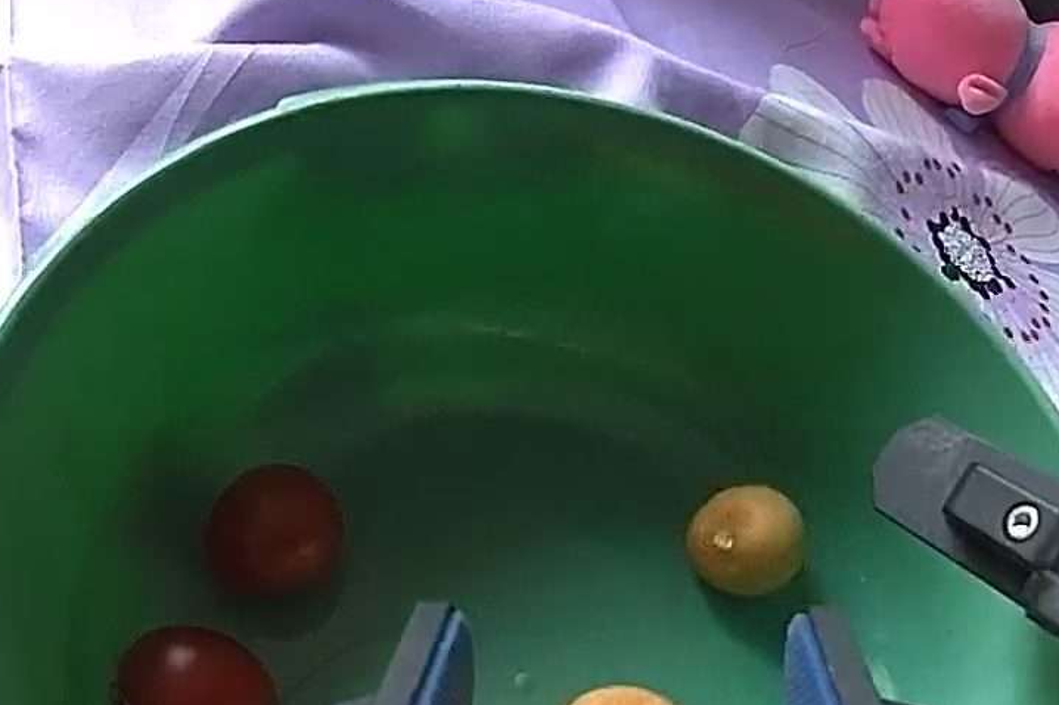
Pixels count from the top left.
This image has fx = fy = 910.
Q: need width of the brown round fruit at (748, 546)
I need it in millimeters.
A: 27 mm
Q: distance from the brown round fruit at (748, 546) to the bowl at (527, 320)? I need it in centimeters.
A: 7.4 cm
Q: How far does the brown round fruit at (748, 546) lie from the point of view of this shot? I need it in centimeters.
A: 20.1 cm
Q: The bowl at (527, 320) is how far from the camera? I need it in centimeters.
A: 21.5 cm
